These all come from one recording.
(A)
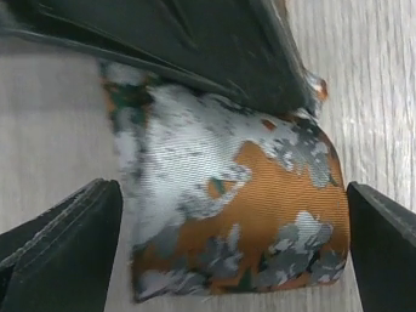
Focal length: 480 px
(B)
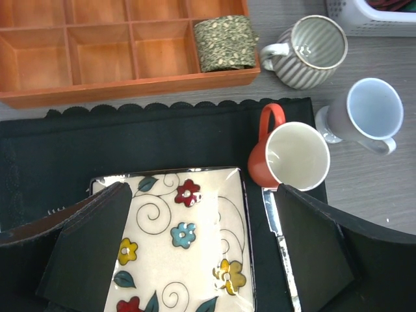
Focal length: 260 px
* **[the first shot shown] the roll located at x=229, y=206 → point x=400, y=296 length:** 47 millimeters
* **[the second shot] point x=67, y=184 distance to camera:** 338 millimeters
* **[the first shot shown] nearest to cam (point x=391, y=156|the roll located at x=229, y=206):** The roll located at x=229, y=206
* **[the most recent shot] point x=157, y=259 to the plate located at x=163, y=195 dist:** 85 millimeters
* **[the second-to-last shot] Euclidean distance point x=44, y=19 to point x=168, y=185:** 51 millimeters
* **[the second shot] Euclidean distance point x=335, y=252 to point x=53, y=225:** 93 millimeters
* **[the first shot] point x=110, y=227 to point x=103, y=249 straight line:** 7 millimeters
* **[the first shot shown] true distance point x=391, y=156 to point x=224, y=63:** 71 millimeters
